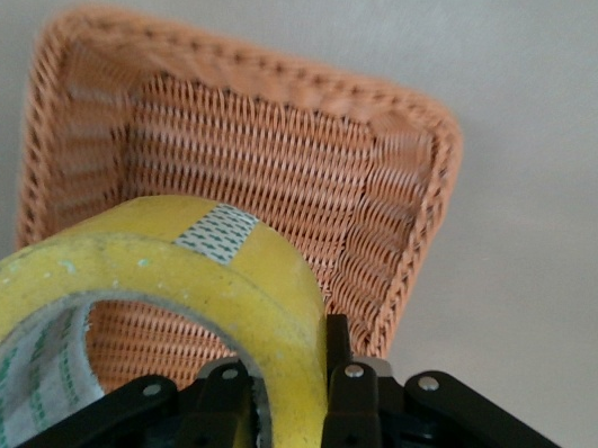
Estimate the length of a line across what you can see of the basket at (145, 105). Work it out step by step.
Real size ≈ 24.7 cm
Opposite edges: (25, 107), (432, 236)
Size in the image = √((432 - 25)² + (236 - 107)²) = 427 px
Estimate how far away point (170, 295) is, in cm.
10.6
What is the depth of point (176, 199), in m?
0.141
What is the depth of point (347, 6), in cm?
28.9
